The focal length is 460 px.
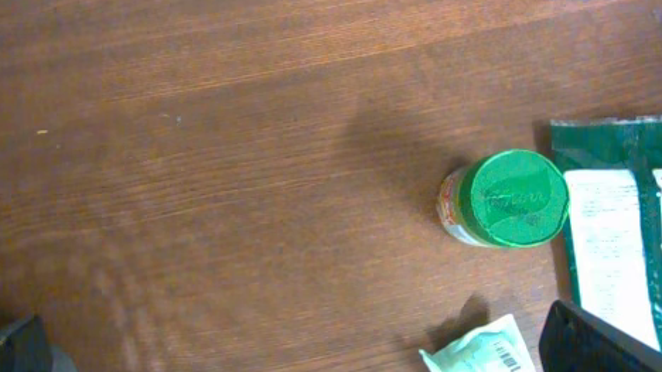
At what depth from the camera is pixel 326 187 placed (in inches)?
15.69

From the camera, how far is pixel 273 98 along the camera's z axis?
40.5cm

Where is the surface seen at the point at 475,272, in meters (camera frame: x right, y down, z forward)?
(0.119, 0.072, 0.397)

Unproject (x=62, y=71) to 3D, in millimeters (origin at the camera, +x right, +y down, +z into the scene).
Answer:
(-248, -106, 399)

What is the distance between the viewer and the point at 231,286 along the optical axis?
385 millimetres

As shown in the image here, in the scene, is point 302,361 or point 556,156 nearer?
point 302,361

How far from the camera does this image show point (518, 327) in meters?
0.393

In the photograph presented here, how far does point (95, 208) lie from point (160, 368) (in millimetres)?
149

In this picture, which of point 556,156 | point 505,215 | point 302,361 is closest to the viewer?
point 505,215

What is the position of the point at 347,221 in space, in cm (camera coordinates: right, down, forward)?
(1.3, 3.0, 39.6)

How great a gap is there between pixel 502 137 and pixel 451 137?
1.71 inches

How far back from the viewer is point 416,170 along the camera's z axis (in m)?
0.404

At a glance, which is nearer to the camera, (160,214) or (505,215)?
(505,215)

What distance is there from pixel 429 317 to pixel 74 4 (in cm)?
42.7

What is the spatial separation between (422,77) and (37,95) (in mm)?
351

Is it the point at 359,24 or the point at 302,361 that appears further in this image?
the point at 359,24

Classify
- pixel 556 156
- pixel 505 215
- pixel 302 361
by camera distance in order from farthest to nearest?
pixel 556 156 → pixel 302 361 → pixel 505 215

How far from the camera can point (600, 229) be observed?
0.386 meters

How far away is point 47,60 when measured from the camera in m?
0.399

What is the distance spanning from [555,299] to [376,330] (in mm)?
149

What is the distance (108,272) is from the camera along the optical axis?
38.1cm

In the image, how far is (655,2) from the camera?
431 millimetres

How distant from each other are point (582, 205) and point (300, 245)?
230mm
